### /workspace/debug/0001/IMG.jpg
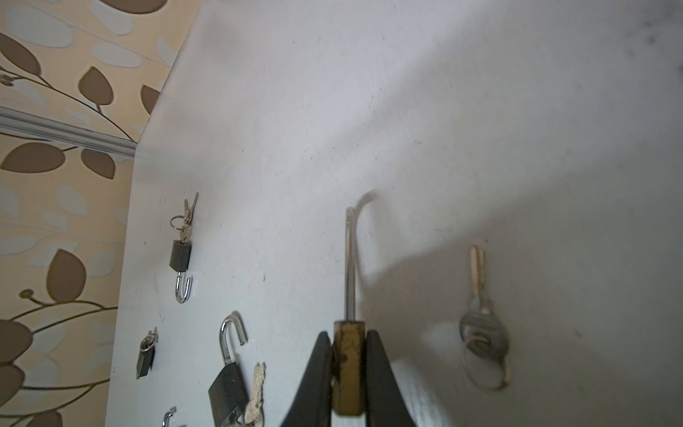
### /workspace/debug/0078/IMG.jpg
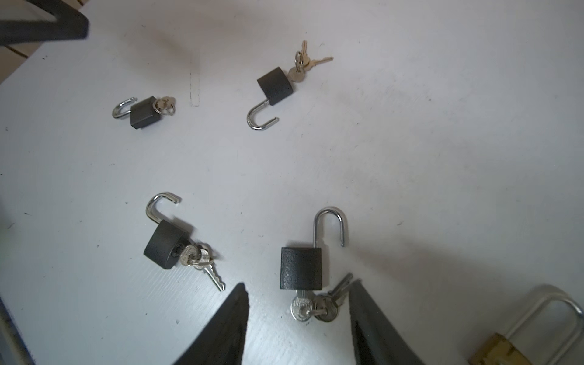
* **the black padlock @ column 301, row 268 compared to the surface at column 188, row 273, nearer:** The black padlock @ column 301, row 268
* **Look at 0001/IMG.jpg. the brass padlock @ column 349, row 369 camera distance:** 7.7 centimetres
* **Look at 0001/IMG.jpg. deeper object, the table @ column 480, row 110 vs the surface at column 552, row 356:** The table @ column 480, row 110
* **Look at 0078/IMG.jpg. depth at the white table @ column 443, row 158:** 17.3 centimetres
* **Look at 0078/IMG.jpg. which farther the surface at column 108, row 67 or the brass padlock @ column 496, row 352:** The surface at column 108, row 67
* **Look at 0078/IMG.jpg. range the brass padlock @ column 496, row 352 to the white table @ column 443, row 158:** 12.4 centimetres
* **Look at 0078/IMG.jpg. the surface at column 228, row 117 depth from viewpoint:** 22.5 centimetres
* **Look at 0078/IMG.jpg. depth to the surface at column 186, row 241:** 18.2 centimetres
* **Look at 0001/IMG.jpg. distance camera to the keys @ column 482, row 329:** 8.1 centimetres
